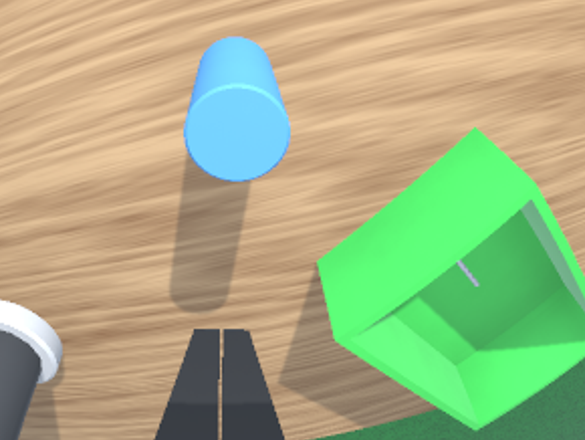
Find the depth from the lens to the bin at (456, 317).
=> About 0.358m.
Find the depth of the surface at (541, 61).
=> About 0.246m.
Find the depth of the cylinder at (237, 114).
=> About 0.155m.
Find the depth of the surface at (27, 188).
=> About 0.252m.
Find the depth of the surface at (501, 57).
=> About 0.242m.
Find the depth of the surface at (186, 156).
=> About 0.253m.
